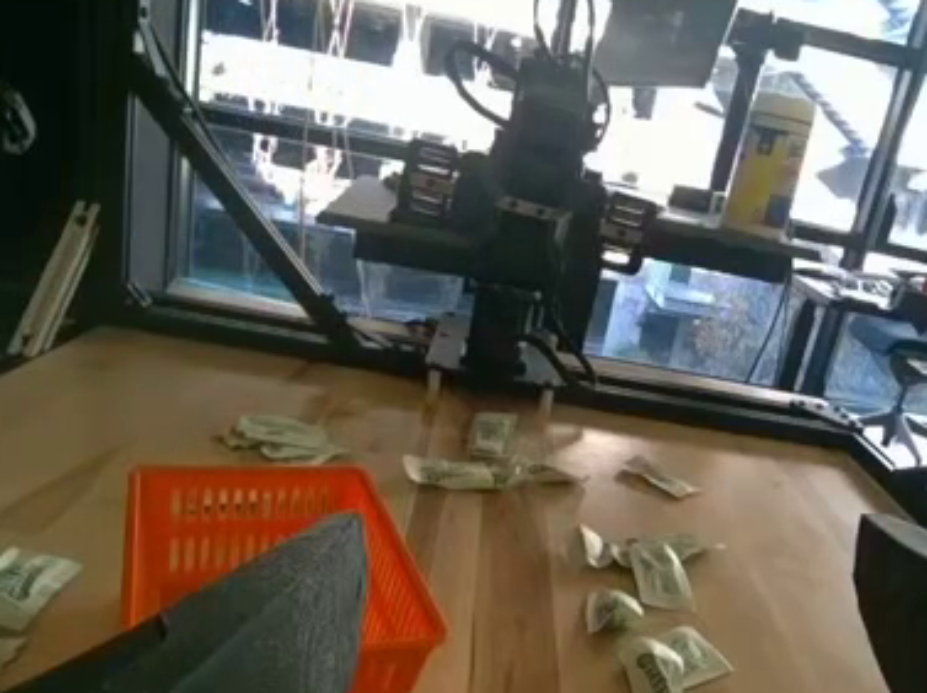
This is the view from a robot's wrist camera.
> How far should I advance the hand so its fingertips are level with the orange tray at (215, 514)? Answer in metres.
0.253
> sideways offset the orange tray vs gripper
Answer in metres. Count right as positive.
-0.174
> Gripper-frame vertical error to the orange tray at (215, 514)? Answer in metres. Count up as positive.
-0.131
